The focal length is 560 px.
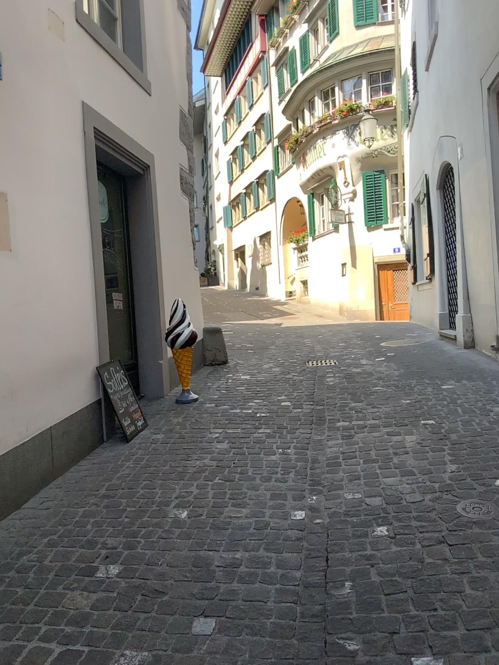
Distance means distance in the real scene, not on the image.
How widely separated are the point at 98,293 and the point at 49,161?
1028 millimetres

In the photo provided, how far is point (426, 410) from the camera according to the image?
13.9 ft

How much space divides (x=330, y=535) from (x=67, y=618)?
1160 mm

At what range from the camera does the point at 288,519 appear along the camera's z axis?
8.93ft

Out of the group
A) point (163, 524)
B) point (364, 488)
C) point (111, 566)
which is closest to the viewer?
point (111, 566)

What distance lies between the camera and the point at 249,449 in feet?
12.2

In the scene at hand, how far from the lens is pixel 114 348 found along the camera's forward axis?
4543 millimetres

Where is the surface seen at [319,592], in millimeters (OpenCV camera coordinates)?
(268, 1015, 2152)

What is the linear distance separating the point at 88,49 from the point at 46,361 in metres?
2.45

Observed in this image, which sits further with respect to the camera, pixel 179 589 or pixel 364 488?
pixel 364 488

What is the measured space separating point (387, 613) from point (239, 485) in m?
1.29

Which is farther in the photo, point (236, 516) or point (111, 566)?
point (236, 516)

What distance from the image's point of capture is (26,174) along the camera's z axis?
3.33 m

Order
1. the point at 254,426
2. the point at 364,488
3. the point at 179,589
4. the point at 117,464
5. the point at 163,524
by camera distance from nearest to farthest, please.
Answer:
the point at 179,589 → the point at 163,524 → the point at 364,488 → the point at 117,464 → the point at 254,426

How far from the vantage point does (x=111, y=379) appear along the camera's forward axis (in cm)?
422

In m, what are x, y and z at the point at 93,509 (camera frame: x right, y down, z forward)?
(-0.84, 0.96, 2.97)

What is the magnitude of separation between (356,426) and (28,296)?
239 centimetres

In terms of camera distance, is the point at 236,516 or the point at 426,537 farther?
the point at 236,516

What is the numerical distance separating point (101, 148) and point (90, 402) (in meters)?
2.09

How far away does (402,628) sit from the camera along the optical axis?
6.22 ft

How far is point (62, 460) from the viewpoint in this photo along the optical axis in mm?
3545

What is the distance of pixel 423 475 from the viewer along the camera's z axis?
307cm

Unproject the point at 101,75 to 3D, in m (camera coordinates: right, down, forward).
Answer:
(-1.21, -2.06, 4.48)
